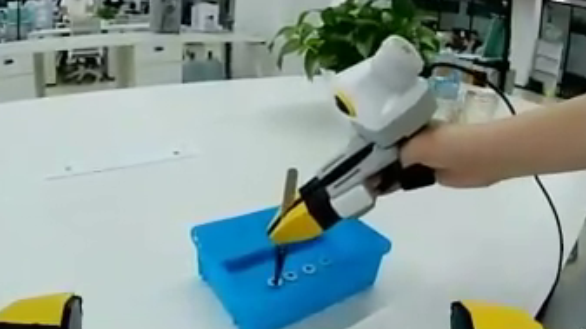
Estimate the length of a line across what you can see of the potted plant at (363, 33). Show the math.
True span ≈ 37.3 cm
Opposite edges: (269, 46), (423, 25)
Span in the image = √((423 - 269)² + (46 - 25)²) = 155 px
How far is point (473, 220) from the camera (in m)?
0.468
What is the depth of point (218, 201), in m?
0.498
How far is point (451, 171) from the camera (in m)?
0.273
